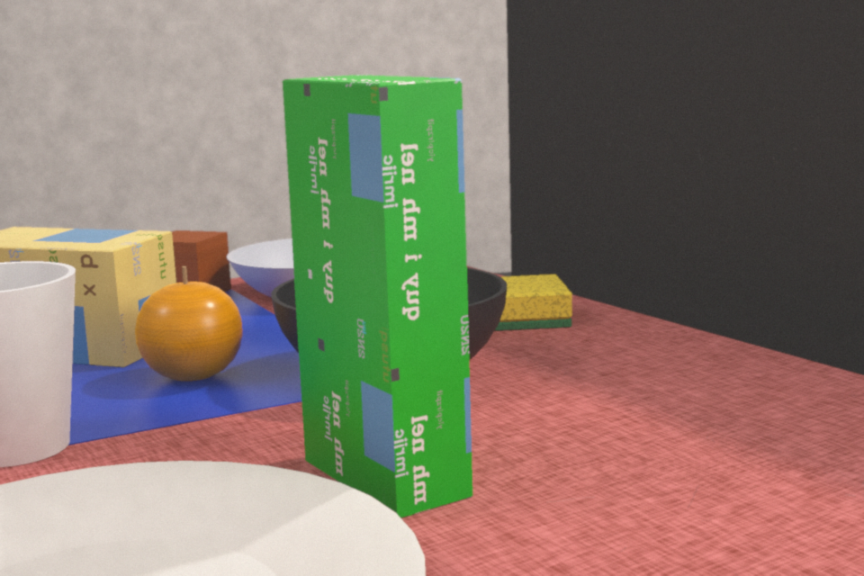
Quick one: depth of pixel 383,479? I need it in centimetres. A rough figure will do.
49
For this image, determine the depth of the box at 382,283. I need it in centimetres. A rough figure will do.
46
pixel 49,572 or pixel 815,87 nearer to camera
pixel 49,572
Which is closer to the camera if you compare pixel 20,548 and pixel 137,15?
pixel 20,548
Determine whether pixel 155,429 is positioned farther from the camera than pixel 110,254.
no
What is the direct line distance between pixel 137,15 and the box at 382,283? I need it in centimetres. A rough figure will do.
362
